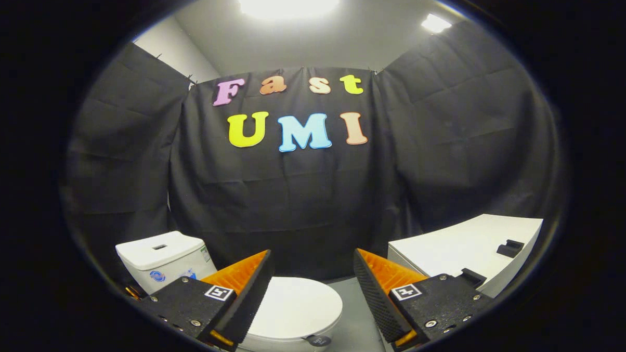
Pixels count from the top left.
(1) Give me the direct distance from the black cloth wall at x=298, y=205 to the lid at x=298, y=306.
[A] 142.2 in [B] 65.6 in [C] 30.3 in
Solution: C
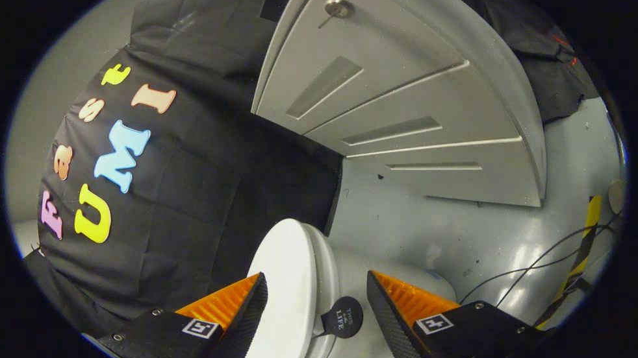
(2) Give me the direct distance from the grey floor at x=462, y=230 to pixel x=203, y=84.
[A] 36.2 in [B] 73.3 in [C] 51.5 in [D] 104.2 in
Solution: C
